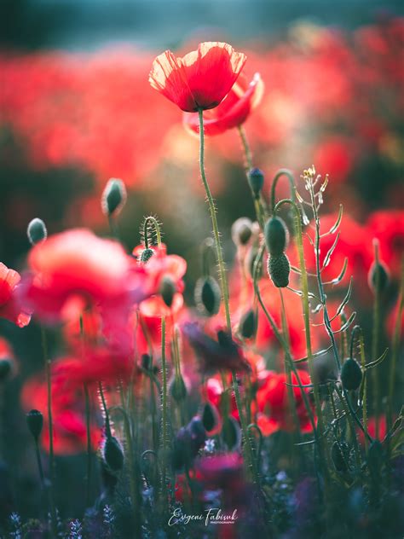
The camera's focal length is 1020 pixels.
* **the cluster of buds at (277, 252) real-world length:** 4.8 cm
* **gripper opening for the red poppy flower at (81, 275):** 6.6 cm
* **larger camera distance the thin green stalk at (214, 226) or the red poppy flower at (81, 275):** the thin green stalk
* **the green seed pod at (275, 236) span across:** 1.5 cm
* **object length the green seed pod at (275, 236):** 2.6 cm
